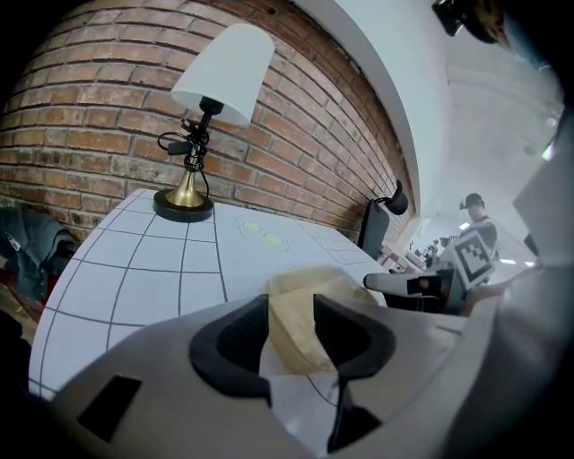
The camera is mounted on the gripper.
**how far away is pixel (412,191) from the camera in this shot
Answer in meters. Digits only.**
1.276

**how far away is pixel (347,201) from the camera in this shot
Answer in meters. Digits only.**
0.716

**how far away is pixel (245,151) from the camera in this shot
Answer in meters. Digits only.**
0.351

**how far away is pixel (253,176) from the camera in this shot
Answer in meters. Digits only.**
0.404

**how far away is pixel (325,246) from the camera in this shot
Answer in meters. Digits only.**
0.423

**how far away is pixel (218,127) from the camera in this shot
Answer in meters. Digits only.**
0.283

